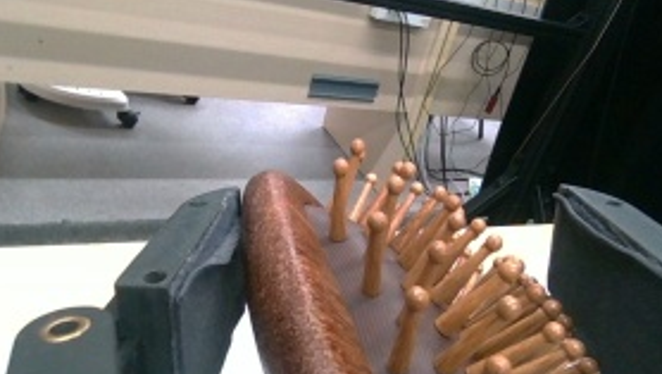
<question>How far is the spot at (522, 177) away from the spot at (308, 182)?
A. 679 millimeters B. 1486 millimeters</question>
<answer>A</answer>
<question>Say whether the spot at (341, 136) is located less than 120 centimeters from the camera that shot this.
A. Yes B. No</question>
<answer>B</answer>
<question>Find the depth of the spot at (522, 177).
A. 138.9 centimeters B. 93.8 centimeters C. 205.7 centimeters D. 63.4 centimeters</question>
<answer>A</answer>
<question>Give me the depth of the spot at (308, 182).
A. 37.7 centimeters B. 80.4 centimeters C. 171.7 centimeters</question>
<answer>C</answer>
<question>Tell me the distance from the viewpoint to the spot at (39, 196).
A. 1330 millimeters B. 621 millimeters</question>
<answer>A</answer>
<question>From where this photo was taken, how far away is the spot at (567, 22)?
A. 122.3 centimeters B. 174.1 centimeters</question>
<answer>A</answer>
